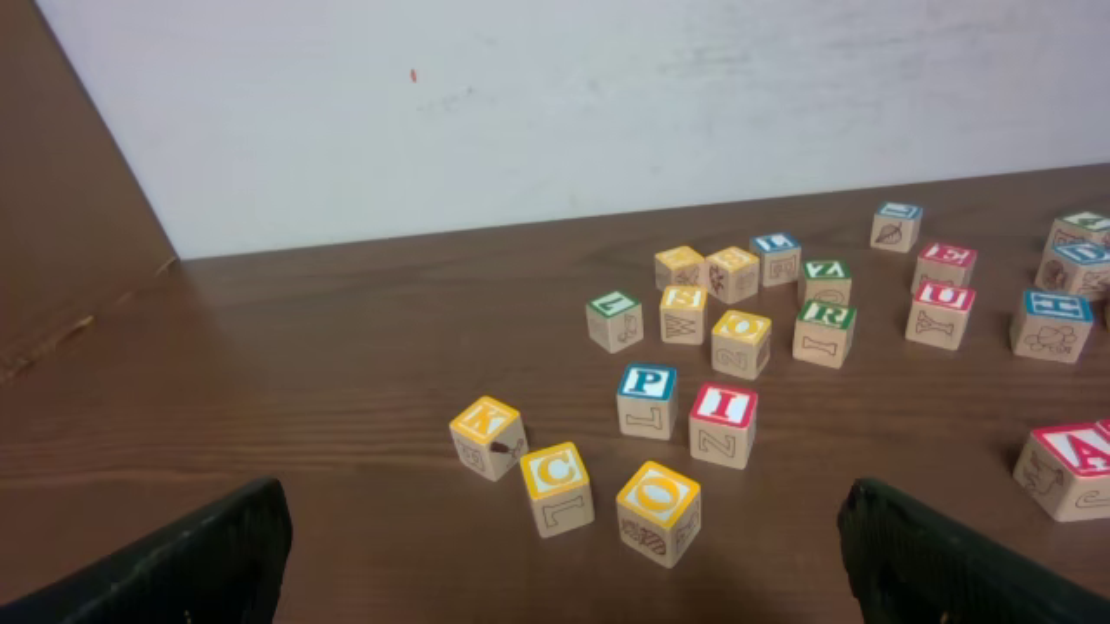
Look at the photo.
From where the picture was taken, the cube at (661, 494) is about 0.258 m away.
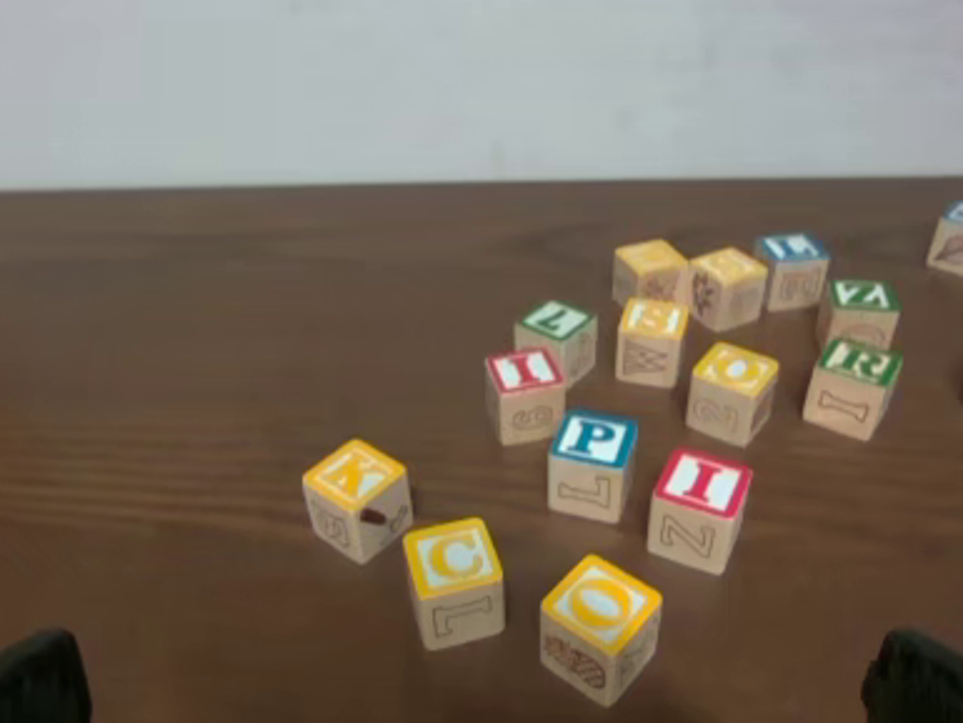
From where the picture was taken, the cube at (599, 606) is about 0.259 m away.
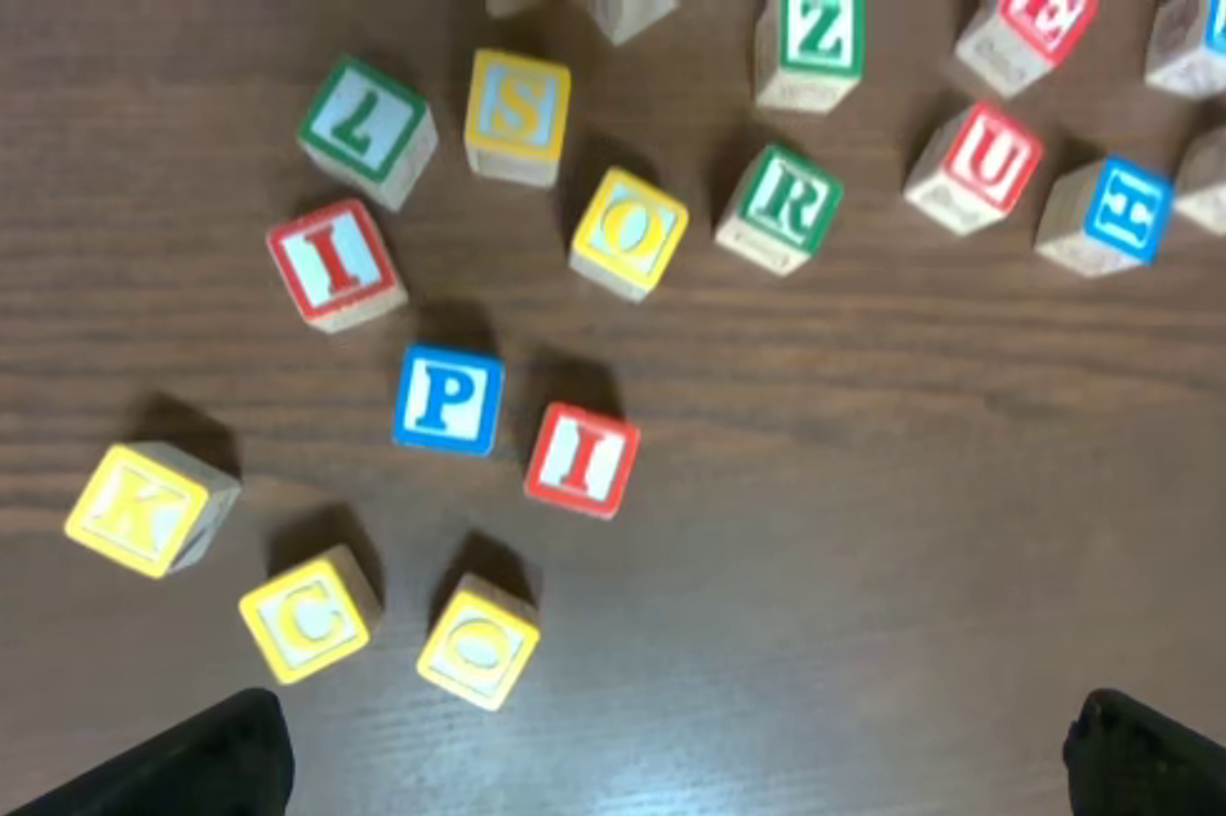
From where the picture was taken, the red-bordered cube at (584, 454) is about 0.259 m away.
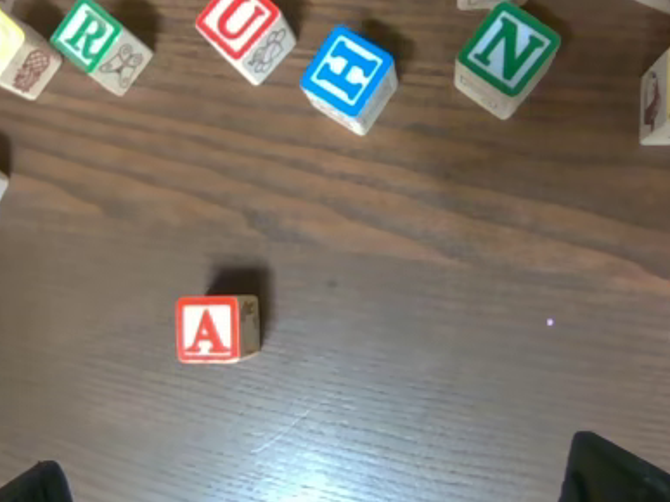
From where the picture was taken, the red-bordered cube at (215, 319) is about 0.248 m away.
